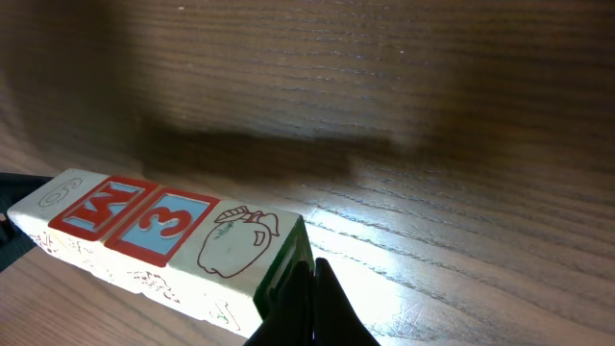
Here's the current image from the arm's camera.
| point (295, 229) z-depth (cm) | 9.6 |
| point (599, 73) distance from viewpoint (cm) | 9.9 |
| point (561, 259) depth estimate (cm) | 11.3 |
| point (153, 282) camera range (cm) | 9.9 |
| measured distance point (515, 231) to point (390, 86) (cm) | 7.2 |
